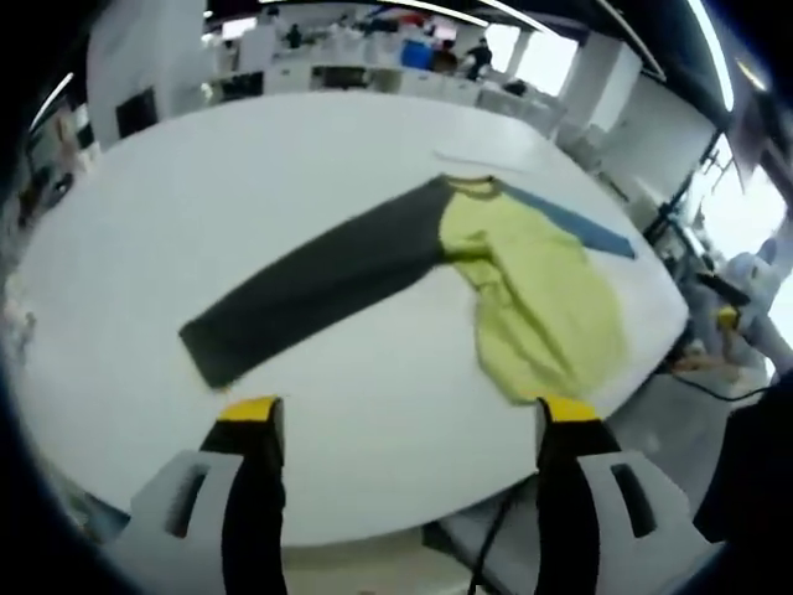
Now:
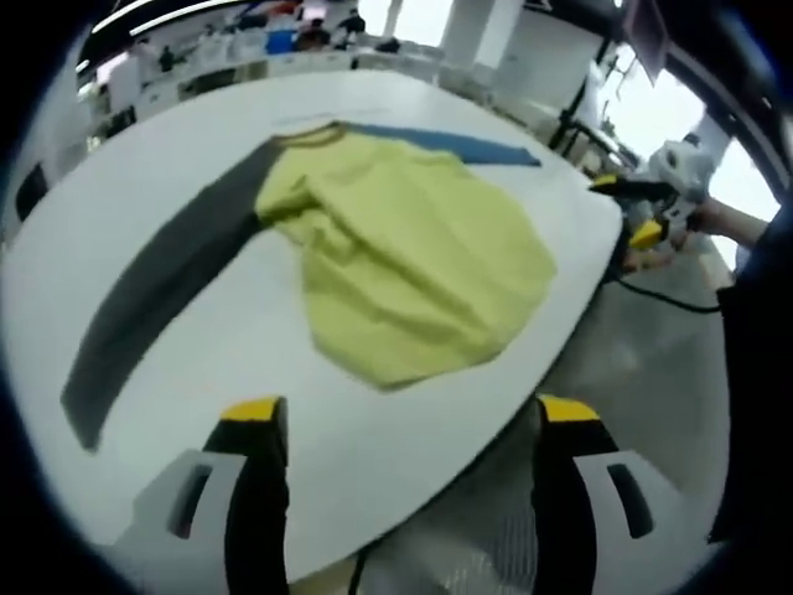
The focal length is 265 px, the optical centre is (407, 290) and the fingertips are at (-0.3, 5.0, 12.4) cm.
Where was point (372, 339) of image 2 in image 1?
[515, 369]
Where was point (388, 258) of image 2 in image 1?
[533, 317]
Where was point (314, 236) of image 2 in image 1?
[491, 286]
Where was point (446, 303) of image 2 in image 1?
[560, 359]
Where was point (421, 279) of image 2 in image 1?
[550, 338]
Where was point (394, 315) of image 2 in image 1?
[530, 357]
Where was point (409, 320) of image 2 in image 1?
[538, 363]
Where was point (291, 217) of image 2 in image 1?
[468, 261]
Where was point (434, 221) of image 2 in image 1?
[560, 296]
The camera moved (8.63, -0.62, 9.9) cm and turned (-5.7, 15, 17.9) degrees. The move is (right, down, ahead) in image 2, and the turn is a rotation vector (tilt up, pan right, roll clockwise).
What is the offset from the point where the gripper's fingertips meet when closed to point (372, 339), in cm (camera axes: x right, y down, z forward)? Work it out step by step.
Same point in image 1: (515, 369)
Lens distortion: too large to triangulate
Depth ≈ 18.7 cm
Right of the camera = (x − centre x) × depth / focal length = (372 − 407) × 18.7 / 265 = -2.5 cm
Down from the camera = (y − centre y) × depth / focal length = (339 − 290) × 18.7 / 265 = 3.5 cm
From the fingertips = (right, down, depth) − fingertips = (-2.5, 3.5, 18.7) − (-0.3, 5.0, 12.4) = (-2.2, -1.5, 6.3) cm
Between the fingers? no
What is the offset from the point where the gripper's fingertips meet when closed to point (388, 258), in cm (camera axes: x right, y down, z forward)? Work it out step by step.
Same point in image 1: (533, 317)
Lens distortion: too large to triangulate
Depth ≈ 22.6 cm
Right of the camera = (x − centre x) × depth / focal length = (388 − 407) × 22.6 / 265 = -1.6 cm
Down from the camera = (y − centre y) × depth / focal length = (258 − 290) × 22.6 / 265 = -2.7 cm
From the fingertips = (right, down, depth) − fingertips = (-1.6, -2.7, 22.6) − (-0.3, 5.0, 12.4) = (-1.3, -7.7, 10.2) cm
Between the fingers? no
